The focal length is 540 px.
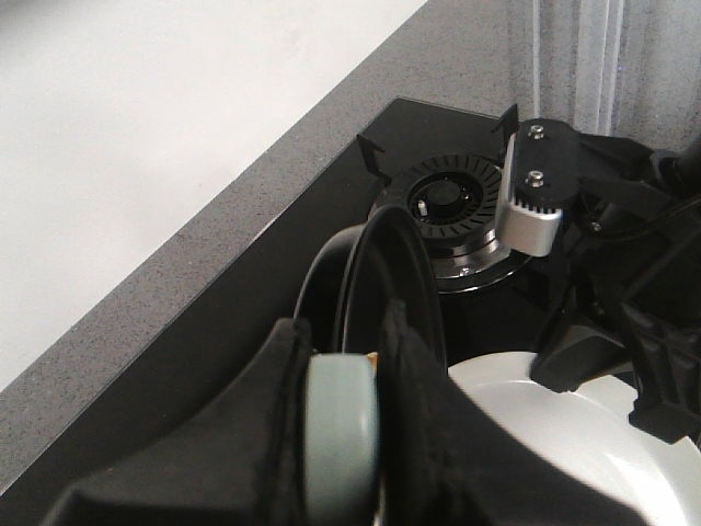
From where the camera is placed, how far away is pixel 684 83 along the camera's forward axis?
564mm

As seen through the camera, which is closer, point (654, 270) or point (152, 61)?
point (654, 270)

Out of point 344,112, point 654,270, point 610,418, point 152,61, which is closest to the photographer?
point 654,270

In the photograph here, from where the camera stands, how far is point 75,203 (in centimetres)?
50.7

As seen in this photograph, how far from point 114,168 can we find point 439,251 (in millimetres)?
323

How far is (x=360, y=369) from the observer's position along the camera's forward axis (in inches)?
3.93

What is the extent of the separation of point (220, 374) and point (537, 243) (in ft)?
1.084

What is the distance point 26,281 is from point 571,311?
0.469 metres

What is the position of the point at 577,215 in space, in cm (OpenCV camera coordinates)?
(10.7, -1.1, 25.6)

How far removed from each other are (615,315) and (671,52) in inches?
19.70

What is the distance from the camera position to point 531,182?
0.724ft

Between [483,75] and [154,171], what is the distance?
1.341 ft

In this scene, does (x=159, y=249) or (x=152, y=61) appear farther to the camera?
(x=159, y=249)

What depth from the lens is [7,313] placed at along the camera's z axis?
1.628 feet

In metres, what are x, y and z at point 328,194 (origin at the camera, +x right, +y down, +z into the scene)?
(-0.026, -0.049, 0.592)

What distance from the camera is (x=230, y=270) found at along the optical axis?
55.2cm

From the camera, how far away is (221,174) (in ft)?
2.075

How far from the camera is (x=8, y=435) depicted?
0.483 meters

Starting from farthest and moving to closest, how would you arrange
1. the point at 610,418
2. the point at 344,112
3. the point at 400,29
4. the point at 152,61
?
the point at 400,29
the point at 344,112
the point at 152,61
the point at 610,418

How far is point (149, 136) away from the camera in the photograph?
54.2 centimetres

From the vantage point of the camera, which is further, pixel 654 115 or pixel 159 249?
pixel 159 249

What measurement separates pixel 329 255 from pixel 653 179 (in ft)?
0.476

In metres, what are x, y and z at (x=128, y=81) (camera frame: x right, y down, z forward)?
(-0.208, -0.147, 0.506)
